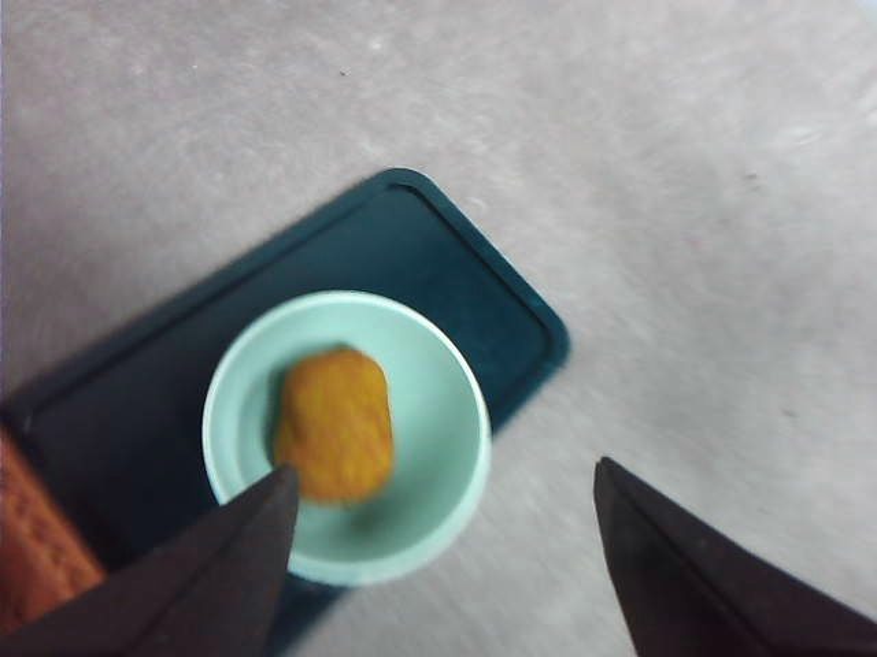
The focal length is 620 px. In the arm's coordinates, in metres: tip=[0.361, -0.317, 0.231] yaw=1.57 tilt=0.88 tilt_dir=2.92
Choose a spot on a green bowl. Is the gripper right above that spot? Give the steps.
Green bowl: at (370, 541)
Where the gripper would land: (358, 573)
Error right in the picture ≈ 0.007 m
Error up in the picture ≈ 0.016 m
Picture right, in the arm's axes = (cos(yaw), sin(yaw)) = (cos(1.57), sin(1.57)) = (0.001, 1.000)
Picture up, in the arm's axes = (-sin(yaw), cos(yaw)) = (-1.000, 0.001)
Move = error right × picture right + error up × picture up = 0.007 × (0.001, 1.000) + 0.016 × (-1.000, 0.001) = (-0.016, 0.007) m
New position = tip + move = (0.361, -0.317) + (-0.016, 0.007) = (0.345, -0.310) m
Length of the move = √((-0.016)² + 0.007²) = 0.017 m
Lined up (within 0.02 m)? 0.017 < 0.02, so yes
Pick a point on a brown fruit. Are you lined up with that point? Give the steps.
Brown fruit: at (333, 434)
Where the gripper would land: (358, 573)
Error right in the picture ≈ -0.014 m
Error up in the picture ≈ 0.059 m
Picture right, in the arm's axes = (cos(yaw), sin(yaw)) = (cos(1.57), sin(1.57)) = (0.001, 1.000)
Picture up, in the arm's axes = (-sin(yaw), cos(yaw)) = (-1.000, 0.001)
Move = error right × picture right + error up × picture up = -0.014 × (0.001, 1.000) + 0.059 × (-1.000, 0.001) = (-0.059, -0.014) m
New position = tip + move = (0.361, -0.317) + (-0.059, -0.014) = (0.302, -0.331) m
Length of the move = √((-0.059)² + (-0.014)²) = 0.061 m
Lined up (within 0.02 m)? 0.061 ≥ 0.02, so no
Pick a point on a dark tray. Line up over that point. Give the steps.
Dark tray: at (107, 427)
Where the gripper would land: (358, 573)
Error right in the picture ≈ -0.114 m
Error up in the picture ≈ 0.064 m
Picture right, in the arm's axes = (cos(yaw), sin(yaw)) = (cos(1.57), sin(1.57)) = (0.001, 1.000)
Picture up, in the arm's axes = (-sin(yaw), cos(yaw)) = (-1.000, 0.001)
Move = error right × picture right + error up × picture up = -0.114 × (0.001, 1.000) + 0.064 × (-1.000, 0.001) = (-0.064, -0.114) m
New position = tip + move = (0.361, -0.317) + (-0.064, -0.114) = (0.297, -0.431) m
Length of the move = √((-0.064)² + (-0.114)²) = 0.131 m
Lined up before moving (within 0.02 m)? 0.131 ≥ 0.02, so no
